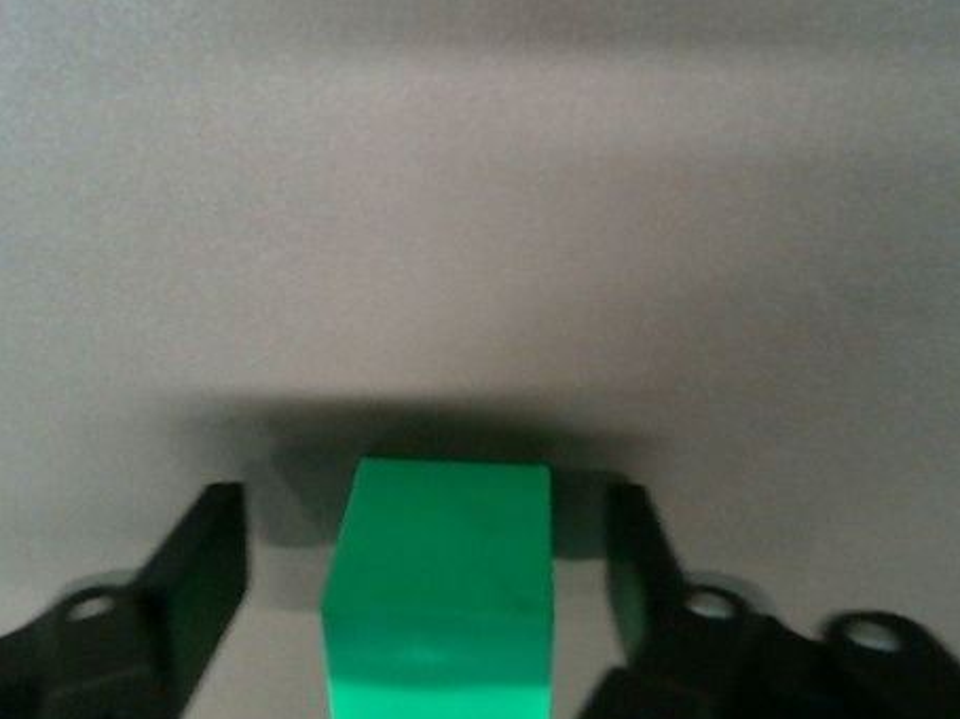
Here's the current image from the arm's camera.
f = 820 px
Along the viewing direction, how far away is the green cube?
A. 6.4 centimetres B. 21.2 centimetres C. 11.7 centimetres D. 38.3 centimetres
C
